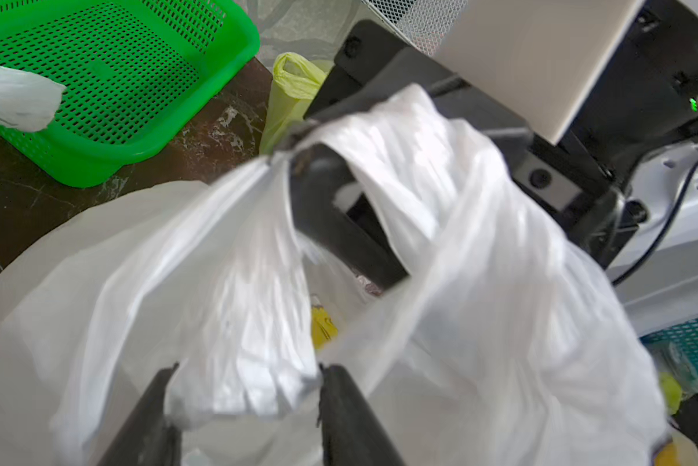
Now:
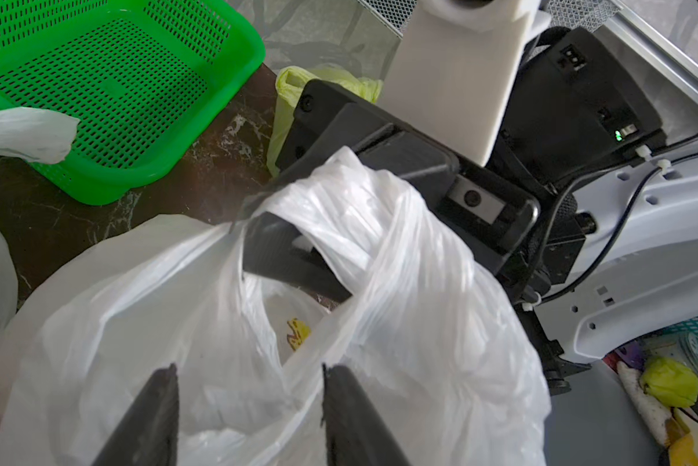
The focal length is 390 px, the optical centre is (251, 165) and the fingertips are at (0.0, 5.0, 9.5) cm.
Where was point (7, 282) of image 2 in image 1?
out of view
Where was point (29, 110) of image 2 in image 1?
[9, 71]
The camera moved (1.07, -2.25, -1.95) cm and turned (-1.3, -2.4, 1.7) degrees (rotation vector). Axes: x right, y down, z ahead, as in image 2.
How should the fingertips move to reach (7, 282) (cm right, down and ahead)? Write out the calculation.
Match in image 1: out of view, so can't triangulate
Depth by eye ~ 26.6 cm
Right of the camera ~ -16.7 cm
Down from the camera ~ 7.5 cm
From the fingertips = (right, down, depth) - fingertips = (-16.7, 7.5, 26.6) - (0.0, 5.0, 9.5) = (-16.7, 2.5, 17.1) cm
Between the fingers? no
